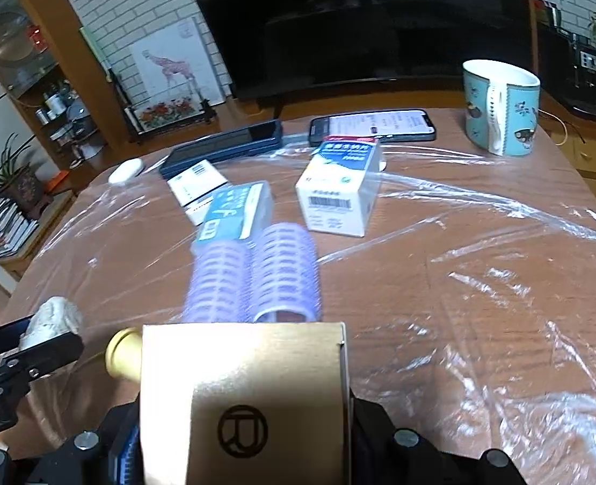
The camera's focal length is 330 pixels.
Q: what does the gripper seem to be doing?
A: it seems to be holding a gold box over a table with assorted items on it.
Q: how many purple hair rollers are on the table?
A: two of them
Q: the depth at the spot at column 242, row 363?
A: Roughly 0.086 m
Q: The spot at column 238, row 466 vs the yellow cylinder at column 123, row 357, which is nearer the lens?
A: The spot at column 238, row 466
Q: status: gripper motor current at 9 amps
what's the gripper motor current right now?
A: the gripper motor current is 9 amps.
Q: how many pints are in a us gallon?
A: eight pints
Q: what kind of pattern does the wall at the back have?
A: it has a white brick pattern.
